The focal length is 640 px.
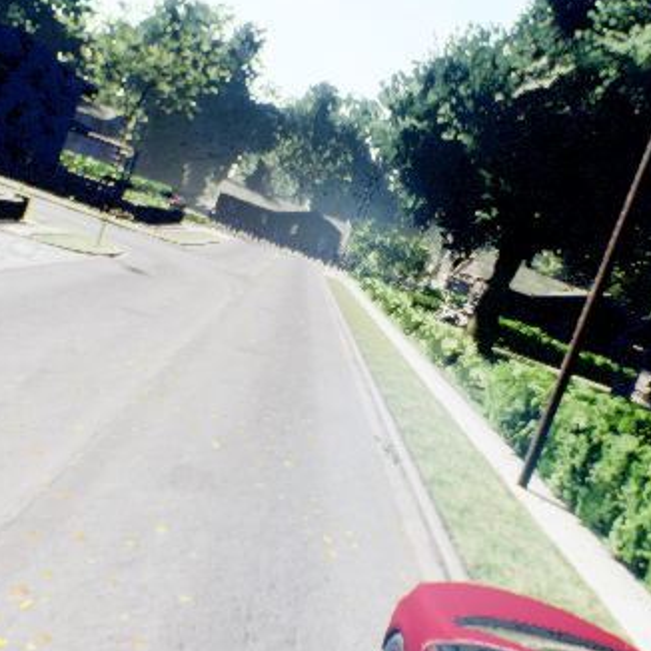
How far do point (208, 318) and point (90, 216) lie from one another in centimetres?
2007

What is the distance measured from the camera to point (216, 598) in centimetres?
551

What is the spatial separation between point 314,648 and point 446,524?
12.2 ft

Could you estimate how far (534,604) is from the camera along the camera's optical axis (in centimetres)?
493

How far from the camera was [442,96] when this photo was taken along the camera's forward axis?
92.4 ft

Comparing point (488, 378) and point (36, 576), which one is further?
point (488, 378)

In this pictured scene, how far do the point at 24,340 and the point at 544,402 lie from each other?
10148 millimetres

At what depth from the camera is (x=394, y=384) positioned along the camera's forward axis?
56.5 feet

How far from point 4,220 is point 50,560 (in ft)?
62.5

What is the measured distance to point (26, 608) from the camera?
469 cm

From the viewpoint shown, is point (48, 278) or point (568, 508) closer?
point (568, 508)

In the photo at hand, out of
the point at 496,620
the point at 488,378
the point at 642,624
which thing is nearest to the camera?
the point at 496,620

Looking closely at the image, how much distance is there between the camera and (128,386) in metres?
9.98

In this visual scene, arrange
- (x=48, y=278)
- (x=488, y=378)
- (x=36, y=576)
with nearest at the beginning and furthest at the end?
(x=36, y=576) → (x=48, y=278) → (x=488, y=378)

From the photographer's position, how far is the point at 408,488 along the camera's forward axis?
9851 mm

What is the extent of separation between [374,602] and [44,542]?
3031 millimetres

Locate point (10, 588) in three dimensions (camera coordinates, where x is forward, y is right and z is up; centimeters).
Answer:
(484, -224, -188)

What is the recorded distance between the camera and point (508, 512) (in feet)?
32.6

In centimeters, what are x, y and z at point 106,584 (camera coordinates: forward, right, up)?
(523, -170, -202)

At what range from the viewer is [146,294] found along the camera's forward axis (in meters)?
18.0

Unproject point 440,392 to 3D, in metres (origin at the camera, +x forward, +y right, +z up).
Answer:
(18.53, 3.41, -1.93)

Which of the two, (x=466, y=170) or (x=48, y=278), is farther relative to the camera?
(x=466, y=170)

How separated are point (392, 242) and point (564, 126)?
43563 millimetres
